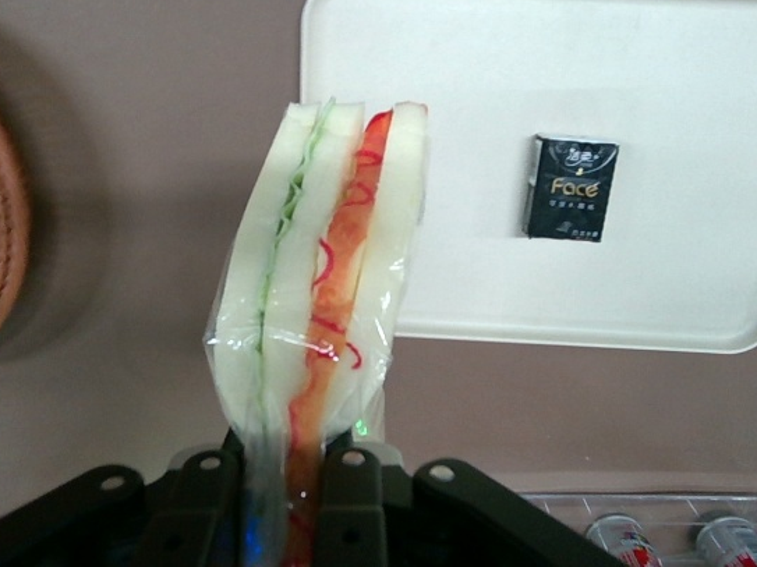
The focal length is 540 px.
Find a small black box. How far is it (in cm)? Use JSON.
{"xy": [570, 183], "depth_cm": 38.0}
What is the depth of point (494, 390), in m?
0.461
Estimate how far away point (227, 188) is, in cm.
41.9
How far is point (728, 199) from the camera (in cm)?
40.6
